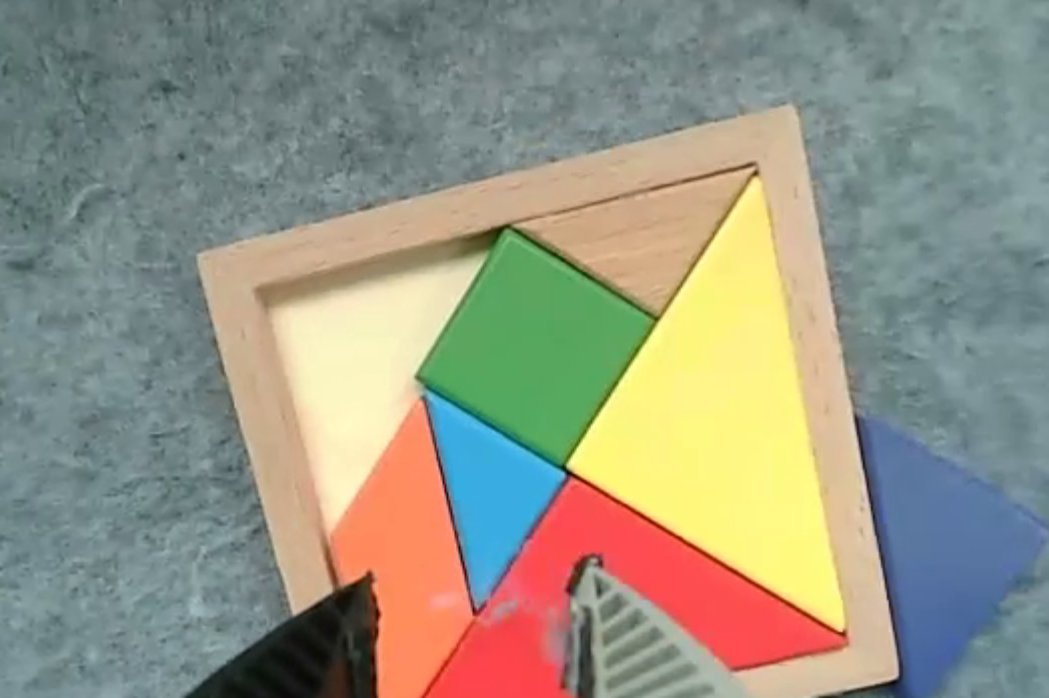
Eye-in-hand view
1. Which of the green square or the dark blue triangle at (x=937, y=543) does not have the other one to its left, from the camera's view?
the green square
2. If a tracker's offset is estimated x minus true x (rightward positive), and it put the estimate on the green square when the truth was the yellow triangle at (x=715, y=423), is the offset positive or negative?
negative
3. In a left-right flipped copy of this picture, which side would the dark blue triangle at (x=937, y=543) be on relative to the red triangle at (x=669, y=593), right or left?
left
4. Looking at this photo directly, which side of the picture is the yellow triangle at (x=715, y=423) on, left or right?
right
